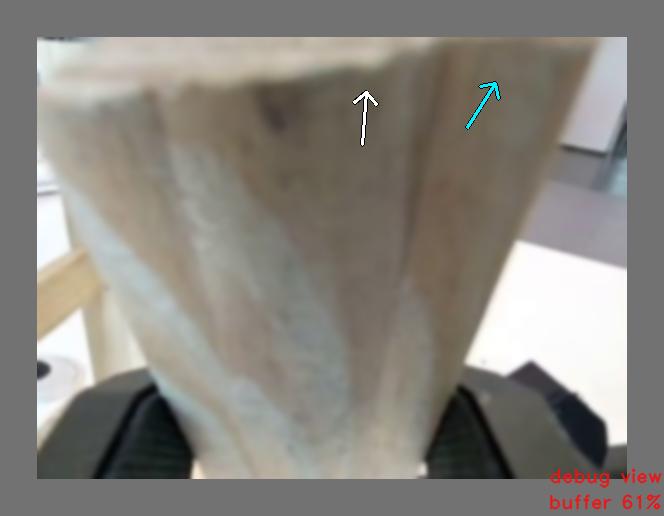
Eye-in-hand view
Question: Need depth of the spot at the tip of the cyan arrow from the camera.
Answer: about 50 millimetres

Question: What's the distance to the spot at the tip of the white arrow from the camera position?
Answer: about 48 millimetres

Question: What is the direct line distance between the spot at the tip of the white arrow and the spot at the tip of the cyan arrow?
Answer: about 12 millimetres

